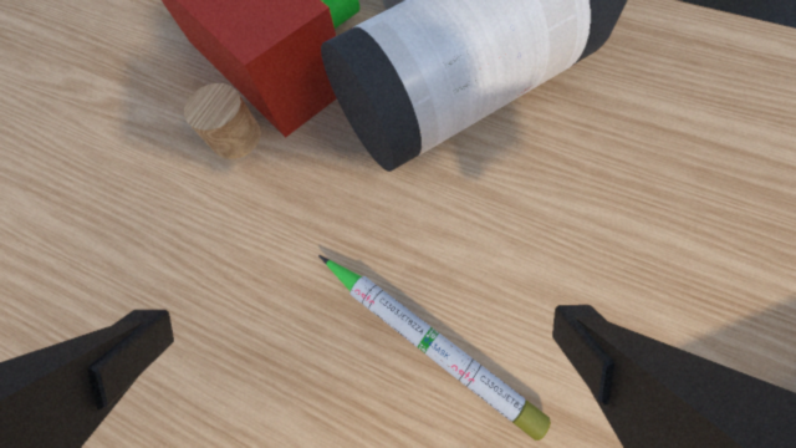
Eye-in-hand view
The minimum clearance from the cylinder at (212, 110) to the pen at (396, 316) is 3 in.
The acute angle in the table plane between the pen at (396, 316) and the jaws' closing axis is 38°.
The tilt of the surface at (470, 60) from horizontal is 45°.
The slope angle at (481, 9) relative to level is 16°.
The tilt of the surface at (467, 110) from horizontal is 82°.
